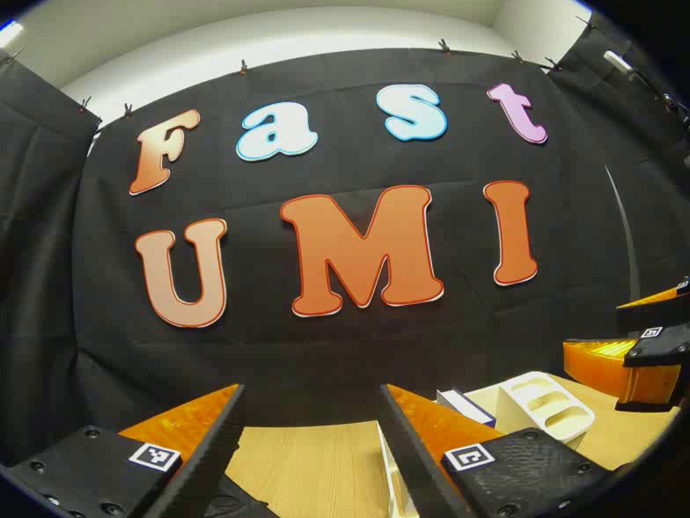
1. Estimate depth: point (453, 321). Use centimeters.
71.1 cm.
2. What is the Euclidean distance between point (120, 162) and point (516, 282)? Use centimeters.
140.7 cm.
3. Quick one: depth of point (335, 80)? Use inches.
29.3 in.
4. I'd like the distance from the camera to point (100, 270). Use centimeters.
71.2 cm.
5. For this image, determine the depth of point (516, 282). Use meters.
0.676 m.
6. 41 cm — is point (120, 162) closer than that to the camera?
No.
